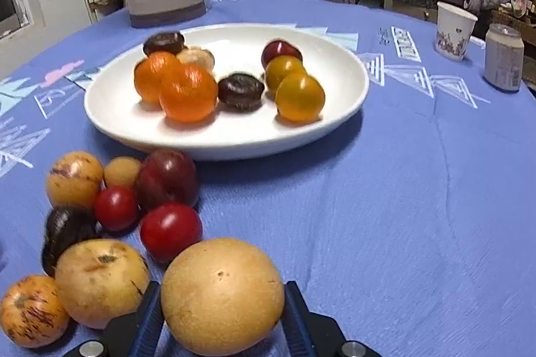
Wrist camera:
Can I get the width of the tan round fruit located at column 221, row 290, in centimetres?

From the image, the width of the tan round fruit located at column 221, row 290 is estimated at 4 centimetres.

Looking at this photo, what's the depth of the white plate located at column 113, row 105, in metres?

In this image, the depth of the white plate located at column 113, row 105 is roughly 0.28 metres.

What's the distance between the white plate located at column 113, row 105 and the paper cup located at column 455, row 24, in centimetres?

Measured in 3D, the distance from the white plate located at column 113, row 105 to the paper cup located at column 455, row 24 is 50 centimetres.

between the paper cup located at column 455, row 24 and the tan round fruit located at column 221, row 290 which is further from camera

From the camera's viewpoint, the farther of the paper cup located at column 455, row 24 and the tan round fruit located at column 221, row 290 is the paper cup.

